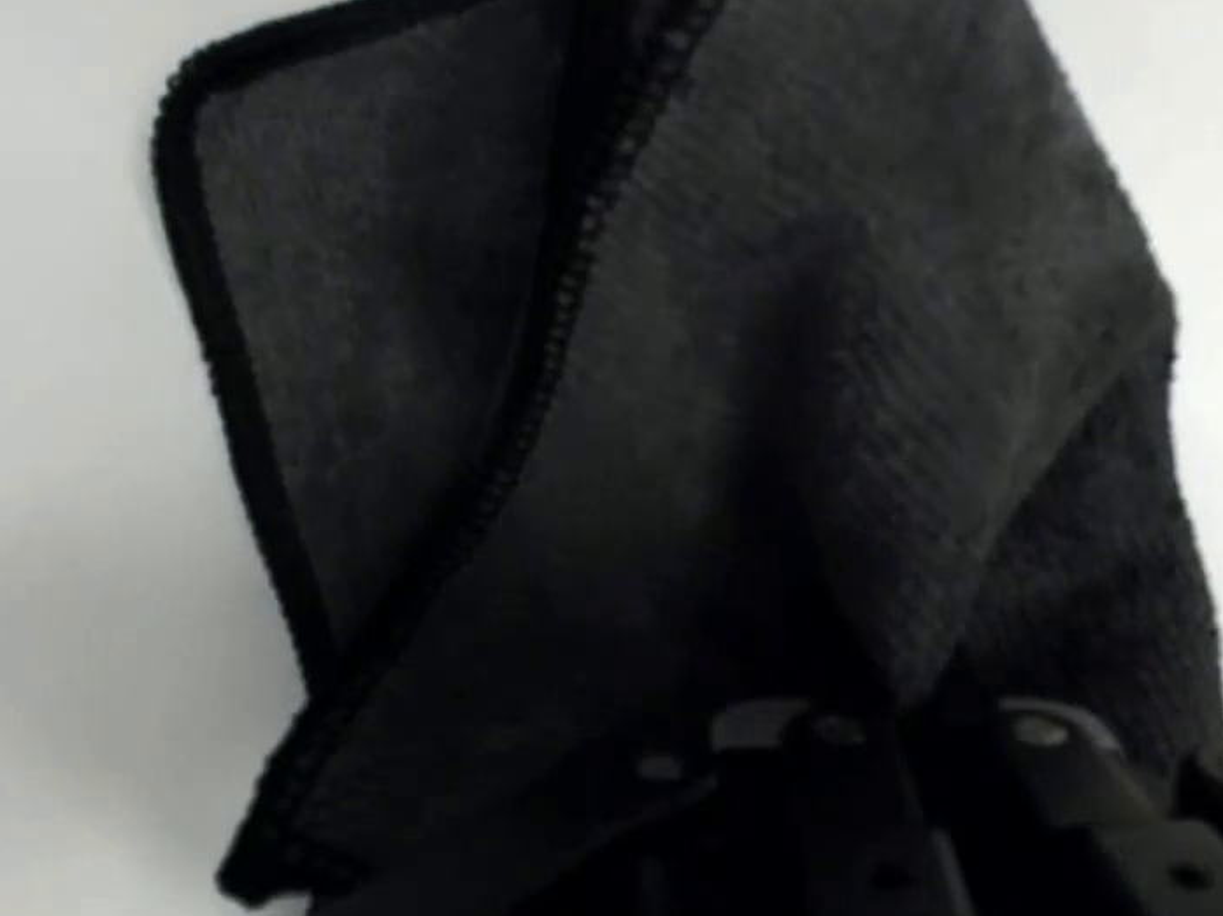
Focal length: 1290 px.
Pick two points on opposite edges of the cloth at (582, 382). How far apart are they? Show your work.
Physical size: about 12.5 cm
Edge pixels: (226, 434), (1169, 298)
Size in the image = sqrt((1169 - 226)^2 + (434 - 298)^2) = 953 px
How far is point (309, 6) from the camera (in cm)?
19.4
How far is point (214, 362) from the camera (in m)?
0.18
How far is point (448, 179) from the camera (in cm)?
18.1
